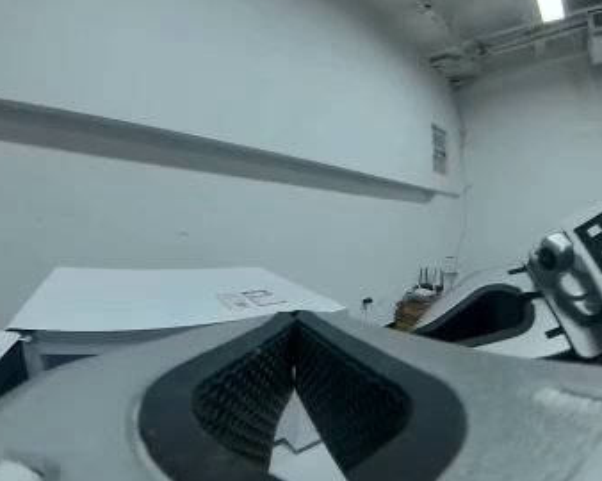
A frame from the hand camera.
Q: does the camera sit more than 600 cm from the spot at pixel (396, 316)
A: no
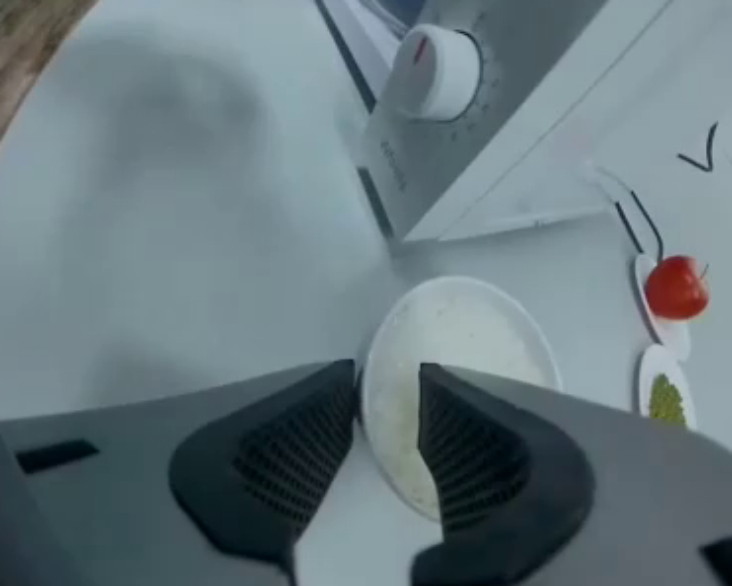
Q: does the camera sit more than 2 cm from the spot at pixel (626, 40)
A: yes
